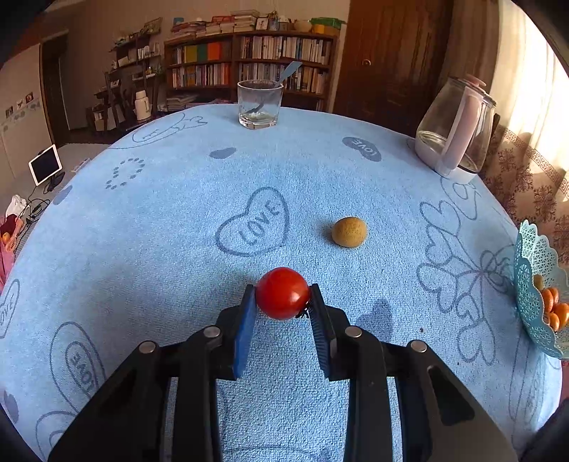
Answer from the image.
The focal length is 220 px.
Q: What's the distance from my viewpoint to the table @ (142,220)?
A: roughly 0.171 m
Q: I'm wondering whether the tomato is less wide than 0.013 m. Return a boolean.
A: false
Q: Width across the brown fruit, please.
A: roughly 0.030 m
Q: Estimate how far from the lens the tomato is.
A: roughly 0.106 m
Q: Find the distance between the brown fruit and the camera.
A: roughly 0.165 m
